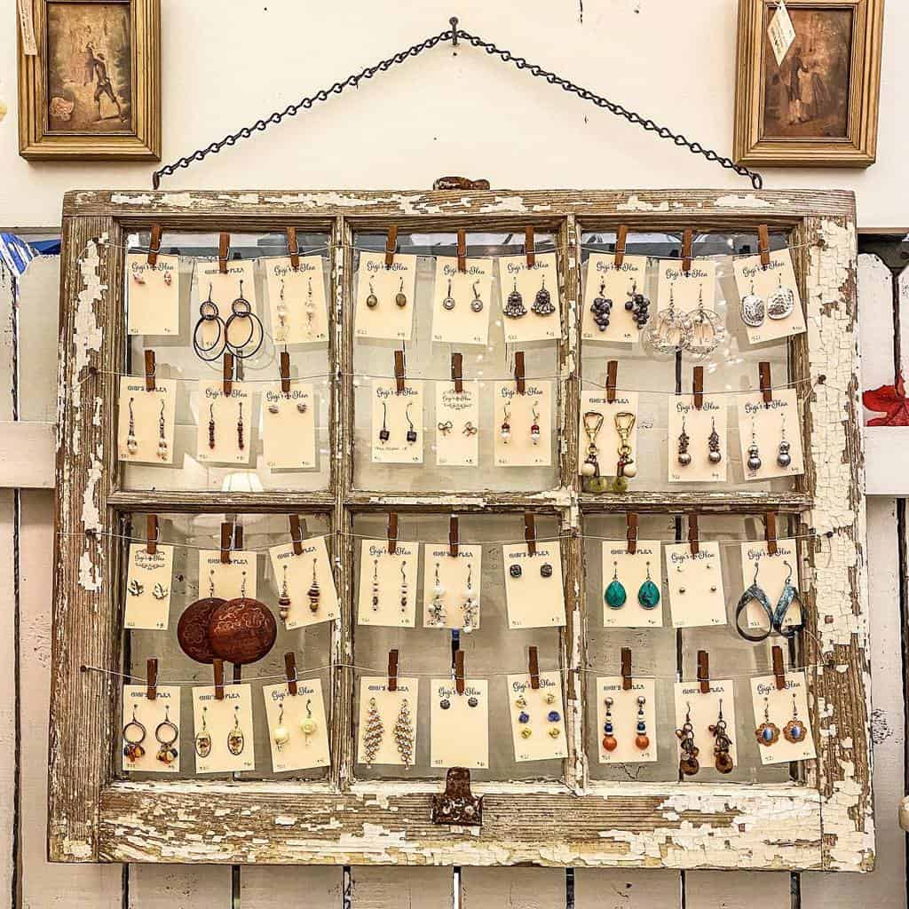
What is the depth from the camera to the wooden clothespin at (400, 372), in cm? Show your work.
Edges: (399, 349), (400, 394)
Real size parallel to the image plane ≈ 6.5 cm
Apparent size = √((400 - 399)² + (394 - 349)²) = 45 px
Focal length ≈ 900 px
Depth = focal length · real size / apparent size = 900 · 6.5 / 45 = 130.0 cm
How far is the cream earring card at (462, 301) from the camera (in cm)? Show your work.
Edges: (467, 258), (467, 345)
Real size parallel to the image plane ≈ 12.7 cm
Apparent size = 345 - 258 = 87 px
Depth = focal length · real size / apparent size = 900 · 12.7 / 87 = 131.4 cm
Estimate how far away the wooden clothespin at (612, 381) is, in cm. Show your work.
Edges: (612, 360), (610, 403)
Real size parallel to the image plane ≈ 6.2 cm
Apparent size = √((612 - 610)² + (403 - 360)²) = 43 px
Depth = focal length · real size / apparent size = 900 · 6.2 / 43 = 129.8 cm
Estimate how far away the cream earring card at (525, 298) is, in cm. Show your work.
Edges: (524, 255), (524, 342)
Real size parallel to the image plane ≈ 12.7 cm
Apparent size = 342 - 255 = 87 px
Depth = focal length · real size / apparent size = 900 · 12.7 / 87 = 131.4 cm
